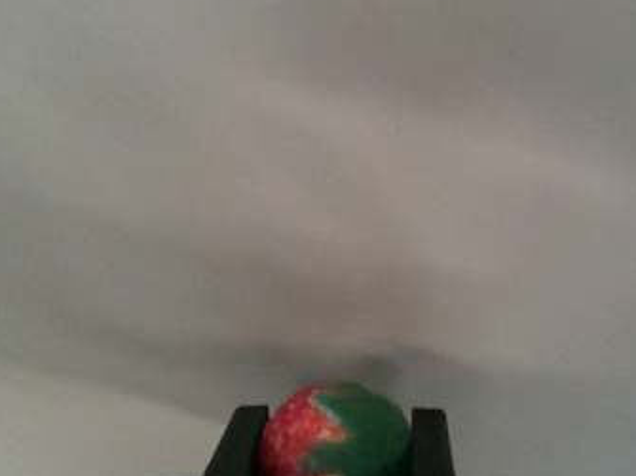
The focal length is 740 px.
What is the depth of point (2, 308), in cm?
17.0
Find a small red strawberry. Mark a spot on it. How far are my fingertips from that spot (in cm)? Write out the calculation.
Where the fingertips would meet: at (343, 452), depth: about 16.4 cm
Small red strawberry: at (335, 442), depth: about 12.8 cm
Ahead = object depth - fingertip depth = 12.8 - 16.4 = -3.6 cm
Right of the fingertips: about 0.1 cm
Down from the fingertips: about -1.5 cm
Straight-line distance = sqrt(ahead^2 + right^2 + down^2) = sqrt((-3.6)^2 + 0.1^2 + (-1.5)^2) = 3.9 cm
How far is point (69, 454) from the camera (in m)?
0.189
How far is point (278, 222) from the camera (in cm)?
15.3
